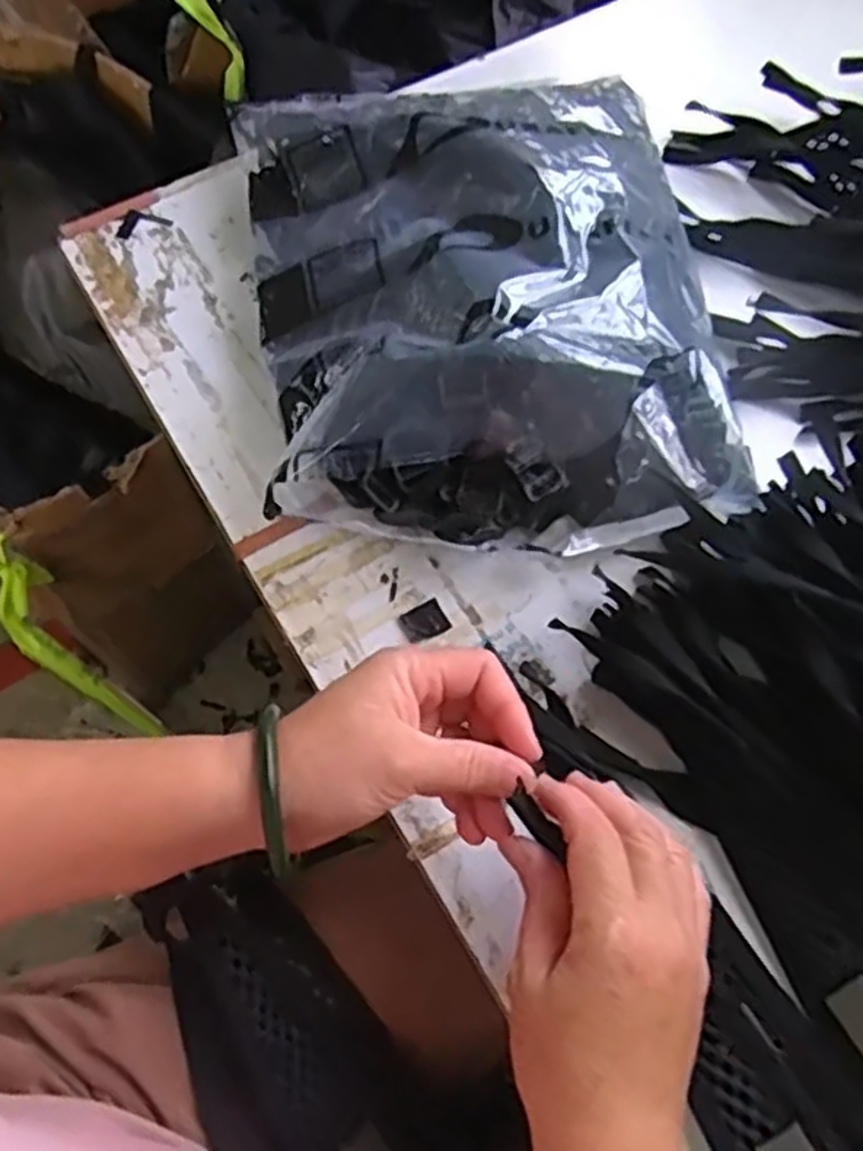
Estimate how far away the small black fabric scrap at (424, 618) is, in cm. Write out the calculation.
Opposite edges: (403, 635), (444, 612)
Physical size ≈ 2.5 cm
Apparent size = √((444 - 403)² + (635 - 612)²) = 47 px
Focal length ≈ 880 px
Distance = focal length · physical size / apparent size = 880 · 2.5 / 47 = 46.8 cm
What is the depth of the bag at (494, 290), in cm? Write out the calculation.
Opposite edges: (259, 316), (710, 316)
Physical size ≈ 25.9 cm
Apparent size = 710 - 259 = 451 px
Distance = focal length · physical size / apparent size = 880 · 25.9 / 451 = 50.5 cm
